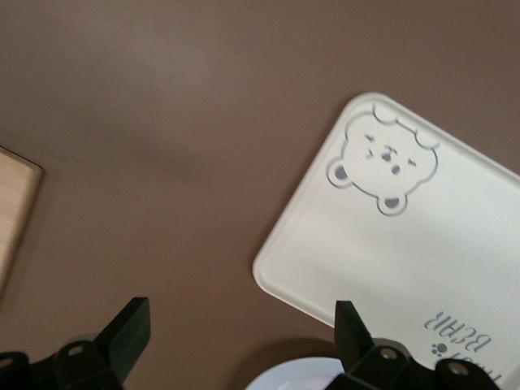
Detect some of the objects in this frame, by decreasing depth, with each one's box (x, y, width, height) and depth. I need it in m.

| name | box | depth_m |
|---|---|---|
| white plate | [246, 358, 98, 32] | 0.398 |
| light wooden board | [0, 148, 41, 145] | 0.375 |
| white rectangular tray | [254, 93, 266, 297] | 0.372 |

